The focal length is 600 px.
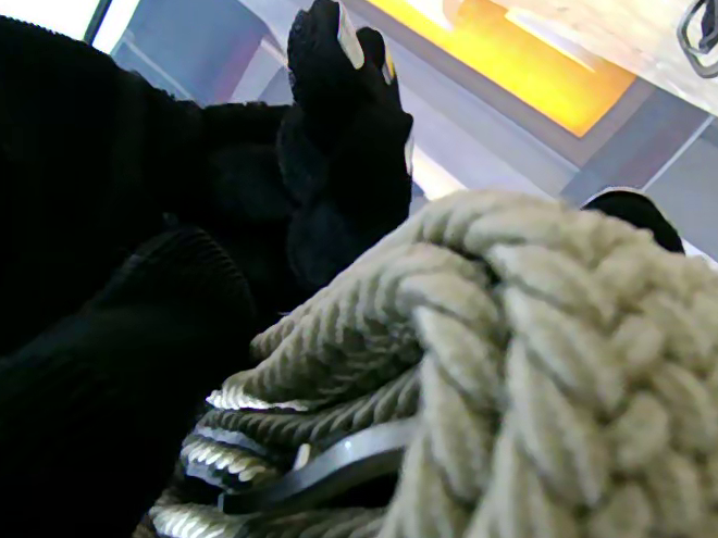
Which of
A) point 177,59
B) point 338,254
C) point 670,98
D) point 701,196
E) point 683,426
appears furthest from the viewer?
point 177,59

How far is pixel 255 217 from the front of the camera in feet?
0.546

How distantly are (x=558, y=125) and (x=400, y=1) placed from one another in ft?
0.920

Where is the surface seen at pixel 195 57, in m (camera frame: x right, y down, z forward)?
(-0.214, -0.285, 0.903)

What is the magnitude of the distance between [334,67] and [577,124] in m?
0.391

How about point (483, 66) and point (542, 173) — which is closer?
point (542, 173)

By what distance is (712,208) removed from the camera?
378 millimetres

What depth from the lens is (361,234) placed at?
0.151 metres

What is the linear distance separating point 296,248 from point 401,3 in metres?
0.585

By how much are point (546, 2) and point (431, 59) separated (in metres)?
0.167

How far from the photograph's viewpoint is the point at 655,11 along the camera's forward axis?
32.7 cm

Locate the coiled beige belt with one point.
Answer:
(536, 437)

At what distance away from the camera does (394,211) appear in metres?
0.149

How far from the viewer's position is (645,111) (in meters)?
0.441

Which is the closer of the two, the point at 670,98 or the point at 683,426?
the point at 683,426

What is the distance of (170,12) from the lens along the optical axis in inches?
37.84

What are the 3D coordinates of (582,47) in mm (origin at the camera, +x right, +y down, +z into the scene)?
(191, -189, 500)

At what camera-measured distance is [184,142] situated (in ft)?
0.564
